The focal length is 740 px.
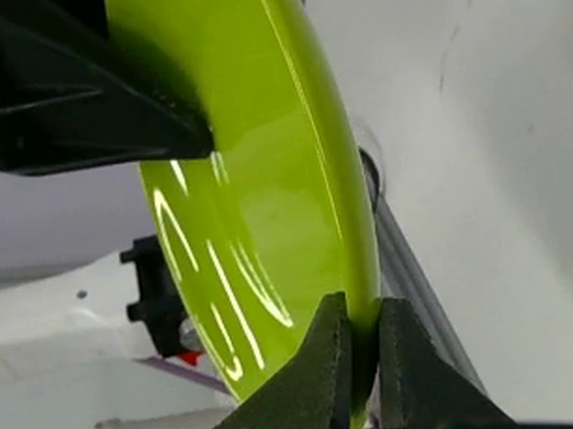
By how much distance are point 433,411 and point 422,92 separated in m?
0.397

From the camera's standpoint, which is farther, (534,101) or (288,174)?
(534,101)

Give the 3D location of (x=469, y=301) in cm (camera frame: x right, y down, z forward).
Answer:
(10.7, 5.1, 42.1)

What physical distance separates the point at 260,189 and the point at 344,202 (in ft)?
0.265

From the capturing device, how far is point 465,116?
1.352 ft

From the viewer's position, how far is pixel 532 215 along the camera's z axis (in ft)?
1.166

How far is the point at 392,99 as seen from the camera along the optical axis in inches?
19.83

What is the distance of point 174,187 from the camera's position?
0.814ft

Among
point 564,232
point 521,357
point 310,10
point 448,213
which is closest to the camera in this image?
point 564,232

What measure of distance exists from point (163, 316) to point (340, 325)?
38.5 cm

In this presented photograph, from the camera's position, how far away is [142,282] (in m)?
0.503

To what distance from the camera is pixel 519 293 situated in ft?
1.217

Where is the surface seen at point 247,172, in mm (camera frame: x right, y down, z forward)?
(-10, -12, 207)

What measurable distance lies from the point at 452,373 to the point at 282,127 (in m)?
0.097

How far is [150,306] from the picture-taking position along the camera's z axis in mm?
494

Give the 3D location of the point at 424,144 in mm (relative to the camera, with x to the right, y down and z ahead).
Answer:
(89, -45, 464)

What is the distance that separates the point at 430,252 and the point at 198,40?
300mm

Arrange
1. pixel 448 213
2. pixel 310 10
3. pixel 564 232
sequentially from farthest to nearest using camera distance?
pixel 310 10 → pixel 448 213 → pixel 564 232

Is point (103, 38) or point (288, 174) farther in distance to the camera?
point (103, 38)

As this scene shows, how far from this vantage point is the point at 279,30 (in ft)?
0.418

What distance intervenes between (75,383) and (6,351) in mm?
600

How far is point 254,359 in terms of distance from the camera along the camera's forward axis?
22.1 cm

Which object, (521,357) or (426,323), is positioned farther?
(426,323)
